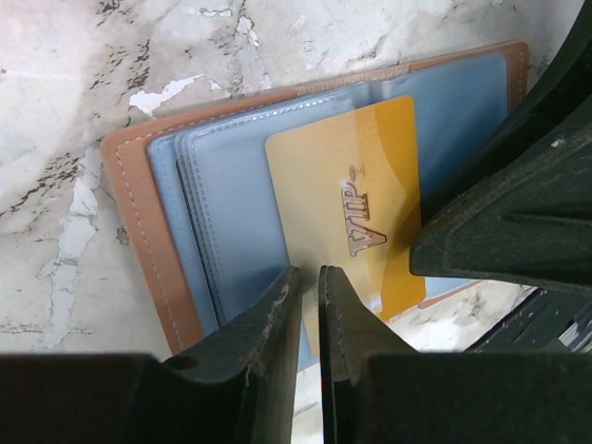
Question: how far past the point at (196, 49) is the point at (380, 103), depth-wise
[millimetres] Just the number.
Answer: 22

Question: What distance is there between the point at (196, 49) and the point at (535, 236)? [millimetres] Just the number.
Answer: 118

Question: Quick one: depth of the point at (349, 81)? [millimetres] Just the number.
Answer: 150

